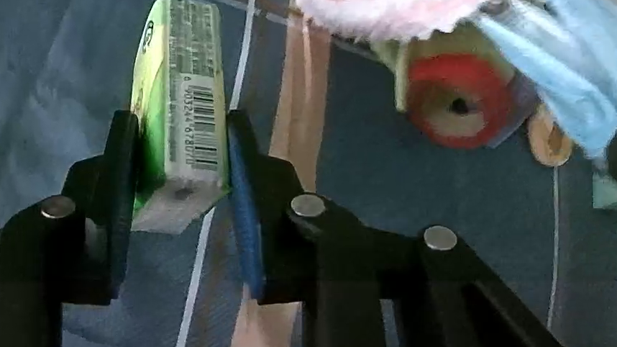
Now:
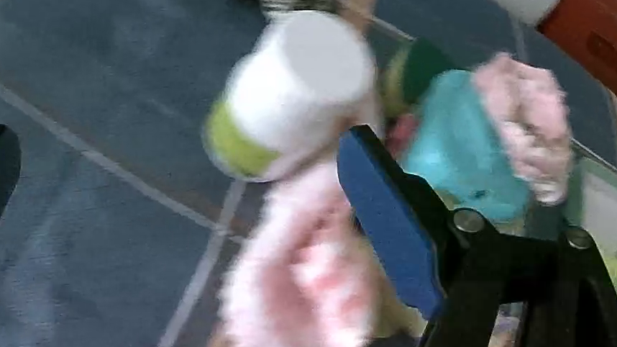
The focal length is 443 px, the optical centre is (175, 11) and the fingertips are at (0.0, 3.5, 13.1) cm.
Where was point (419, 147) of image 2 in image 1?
out of view
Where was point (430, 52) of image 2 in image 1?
out of view
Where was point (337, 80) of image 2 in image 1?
out of view
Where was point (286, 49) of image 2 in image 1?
out of view
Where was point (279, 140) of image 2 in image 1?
out of view
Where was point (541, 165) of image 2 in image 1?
out of view
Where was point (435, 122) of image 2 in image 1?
out of view
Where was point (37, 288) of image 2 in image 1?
[66, 106]
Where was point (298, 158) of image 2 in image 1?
out of view
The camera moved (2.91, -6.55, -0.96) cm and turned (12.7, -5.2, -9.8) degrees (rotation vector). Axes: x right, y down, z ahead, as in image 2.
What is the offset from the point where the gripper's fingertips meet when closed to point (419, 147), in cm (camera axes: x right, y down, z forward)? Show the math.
In image 1: out of view, so can't triangulate
Depth by eye ≈ 19.7 cm
Right of the camera ≈ 12.7 cm
Down from the camera ≈ 7.1 cm
From the fingertips = (right, down, depth) − fingertips = (12.7, 7.1, 19.7) − (0.0, 3.5, 13.1) = (12.7, 3.6, 6.6) cm
Between the fingers? no
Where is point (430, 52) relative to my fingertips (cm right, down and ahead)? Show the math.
In image 1: out of view, so can't triangulate
Depth by eye ≈ 29.9 cm
Right of the camera ≈ 19.6 cm
Down from the camera ≈ 3.1 cm
From the fingertips = (right, down, depth) − fingertips = (19.6, 3.1, 29.9) − (0.0, 3.5, 13.1) = (19.6, -0.4, 16.8) cm
Between the fingers? no
